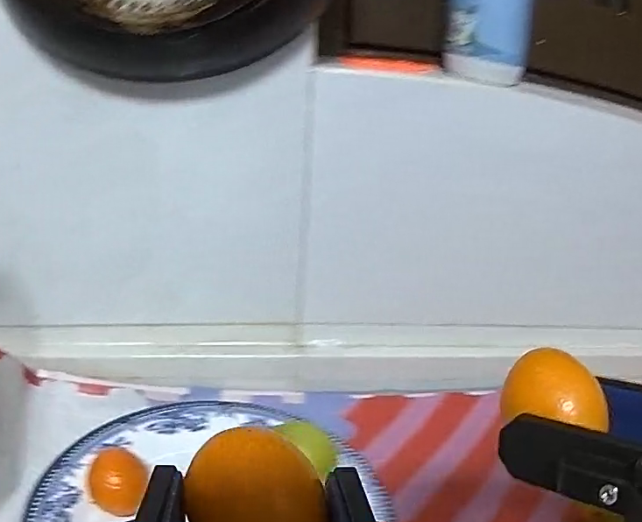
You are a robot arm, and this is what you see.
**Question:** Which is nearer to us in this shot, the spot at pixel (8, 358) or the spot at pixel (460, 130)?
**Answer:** spot at pixel (8, 358)

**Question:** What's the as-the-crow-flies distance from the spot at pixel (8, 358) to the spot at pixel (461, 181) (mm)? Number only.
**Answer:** 334

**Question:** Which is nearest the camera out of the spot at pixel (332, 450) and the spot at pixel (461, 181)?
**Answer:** spot at pixel (332, 450)

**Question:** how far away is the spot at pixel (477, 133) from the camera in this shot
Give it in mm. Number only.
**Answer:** 359

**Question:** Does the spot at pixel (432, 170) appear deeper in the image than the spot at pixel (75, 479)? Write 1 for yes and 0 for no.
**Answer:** 1

